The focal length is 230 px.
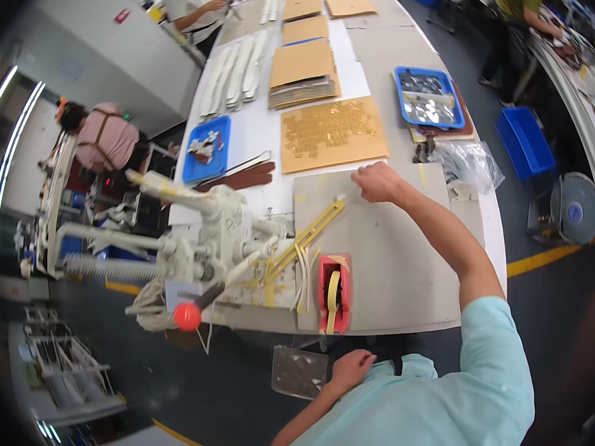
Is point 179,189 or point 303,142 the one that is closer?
point 179,189

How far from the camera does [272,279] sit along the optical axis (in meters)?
0.634

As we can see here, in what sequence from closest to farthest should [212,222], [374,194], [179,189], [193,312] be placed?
[193,312]
[179,189]
[212,222]
[374,194]

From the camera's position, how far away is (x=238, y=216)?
47.6cm

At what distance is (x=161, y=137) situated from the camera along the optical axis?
1680 mm

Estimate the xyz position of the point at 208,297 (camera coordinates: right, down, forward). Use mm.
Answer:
(-120, 101, 281)

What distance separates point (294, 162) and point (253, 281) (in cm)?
40.1

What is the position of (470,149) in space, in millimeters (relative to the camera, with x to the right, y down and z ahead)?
(535, -225, 530)

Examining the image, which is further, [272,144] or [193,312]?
[272,144]

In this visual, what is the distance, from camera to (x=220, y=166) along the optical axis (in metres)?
0.801

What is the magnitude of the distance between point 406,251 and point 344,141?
0.401 meters

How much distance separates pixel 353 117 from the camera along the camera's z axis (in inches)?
28.18

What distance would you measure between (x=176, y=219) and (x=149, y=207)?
1.129 m

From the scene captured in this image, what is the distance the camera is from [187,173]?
2.780 ft

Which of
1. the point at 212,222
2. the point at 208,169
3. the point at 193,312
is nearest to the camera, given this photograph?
the point at 193,312

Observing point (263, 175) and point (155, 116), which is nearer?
point (263, 175)

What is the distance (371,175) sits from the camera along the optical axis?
492 mm

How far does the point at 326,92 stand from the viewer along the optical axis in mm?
736

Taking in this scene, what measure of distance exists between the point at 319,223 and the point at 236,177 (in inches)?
14.85

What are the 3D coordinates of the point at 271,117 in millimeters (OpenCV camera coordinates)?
(-101, -404, 808)

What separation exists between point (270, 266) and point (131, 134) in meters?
1.252

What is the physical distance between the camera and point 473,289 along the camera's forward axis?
0.831 ft

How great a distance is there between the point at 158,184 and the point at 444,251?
48.3 centimetres
